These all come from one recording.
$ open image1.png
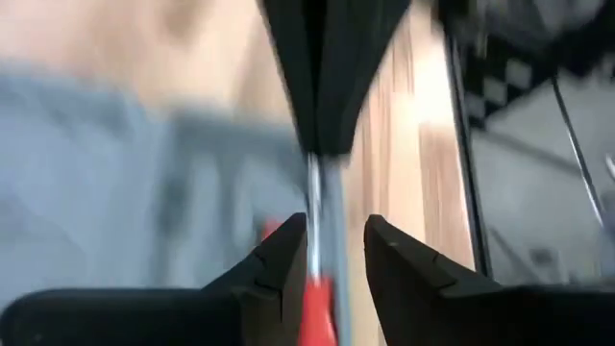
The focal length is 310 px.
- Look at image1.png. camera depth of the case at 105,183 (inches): 6.4
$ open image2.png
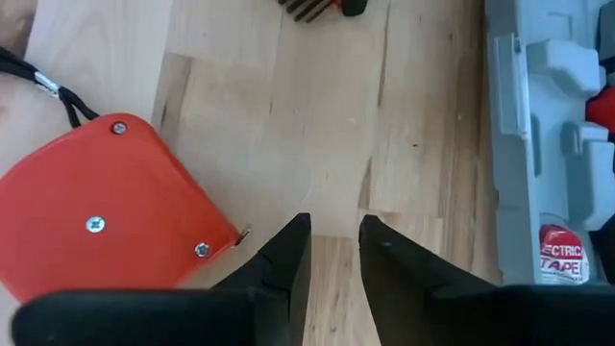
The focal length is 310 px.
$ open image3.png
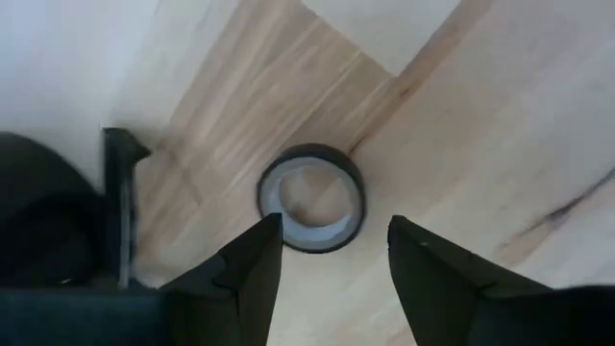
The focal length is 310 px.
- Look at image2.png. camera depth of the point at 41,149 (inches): 3.6
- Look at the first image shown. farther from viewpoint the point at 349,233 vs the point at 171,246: point at 349,233
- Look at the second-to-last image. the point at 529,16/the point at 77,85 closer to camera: point at 77,85
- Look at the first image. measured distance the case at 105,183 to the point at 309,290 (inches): 4.9
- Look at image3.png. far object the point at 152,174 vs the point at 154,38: point at 152,174
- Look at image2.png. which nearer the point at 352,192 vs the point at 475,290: point at 475,290
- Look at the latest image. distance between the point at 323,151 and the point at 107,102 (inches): 3.8
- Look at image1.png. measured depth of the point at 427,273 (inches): 2.5
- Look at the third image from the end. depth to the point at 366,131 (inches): 11.0
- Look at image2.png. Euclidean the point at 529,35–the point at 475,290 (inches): 6.4
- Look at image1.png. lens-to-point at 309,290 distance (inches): 7.1
